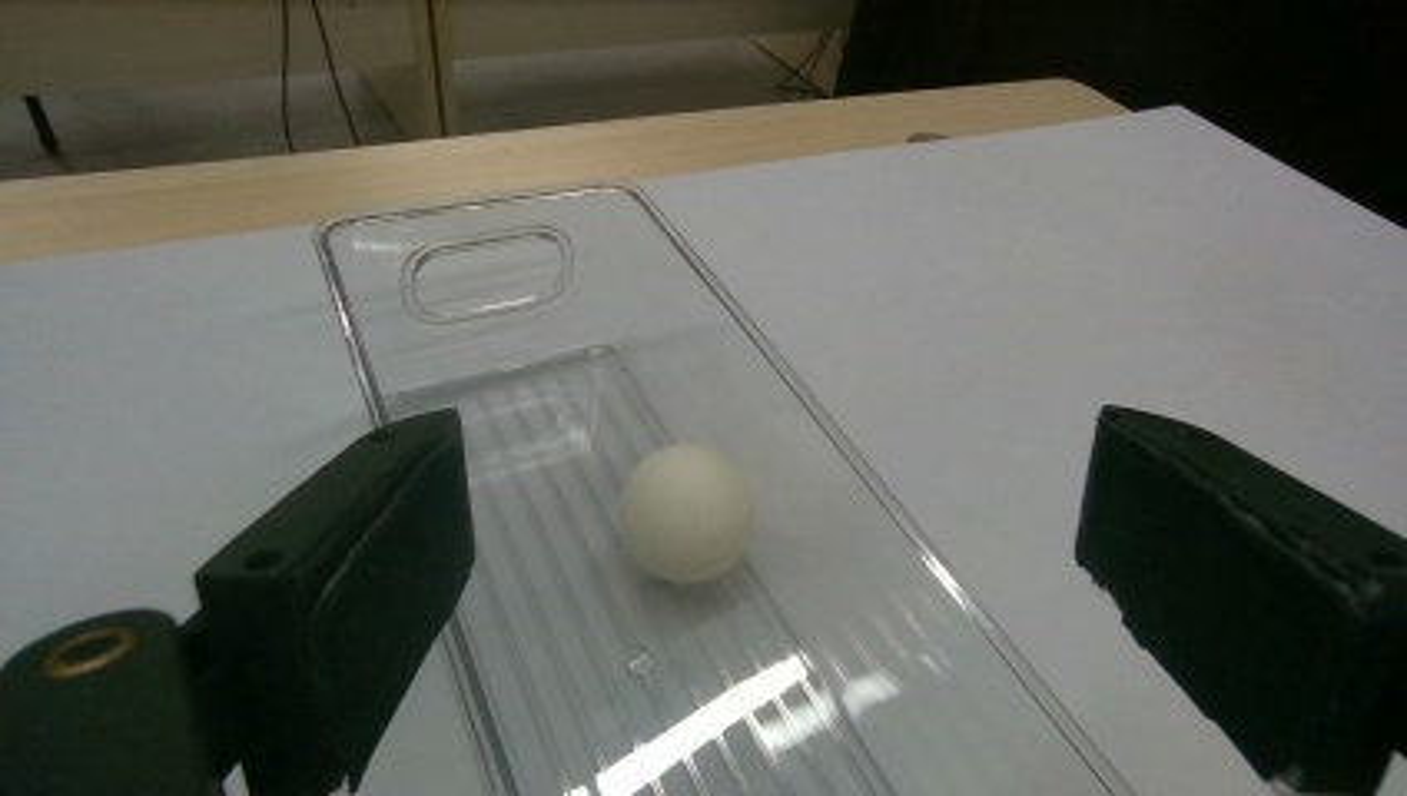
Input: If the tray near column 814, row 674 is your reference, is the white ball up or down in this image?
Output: up
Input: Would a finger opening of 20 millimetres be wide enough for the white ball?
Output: no
